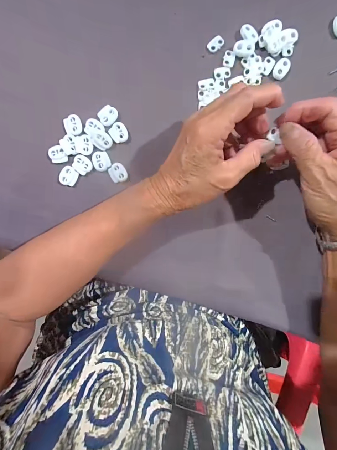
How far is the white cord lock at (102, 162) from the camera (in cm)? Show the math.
Opposite edges: (101, 151), (101, 172)
Actual span ≈ 2.4 cm
Apparent span = 172 - 151 = 21 px
Focal length ≈ 240 px
Depth = focal length * actual span / apparent span = 240 * 2.4 / 21 = 27.4 cm
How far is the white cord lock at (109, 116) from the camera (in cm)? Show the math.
Opposite edges: (100, 122), (115, 108)
Actual span ≈ 2.3 cm
Apparent span = sqrt((115 - 100)^2 + (122 - 108)^2) = 21 px
Depth = focal length * actual span / apparent span = 240 * 2.3 / 21 = 26.3 cm
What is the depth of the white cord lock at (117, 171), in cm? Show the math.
Opposite edges: (113, 163), (124, 182)
Actual span ≈ 2.5 cm
Apparent span = sqrt((124 - 113)^2 + (182 - 163)^2) = 22 px
Depth = focal length * actual span / apparent span = 240 * 2.5 / 22 = 27.3 cm
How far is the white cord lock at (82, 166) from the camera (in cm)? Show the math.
Opposite edges: (74, 156), (90, 172)
Actual span ≈ 2.5 cm
Apparent span = sqrt((90 - 74)^2 + (172 - 156)^2) = 23 px
Depth = focal length * actual span / apparent span = 240 * 2.5 / 23 = 26.1 cm
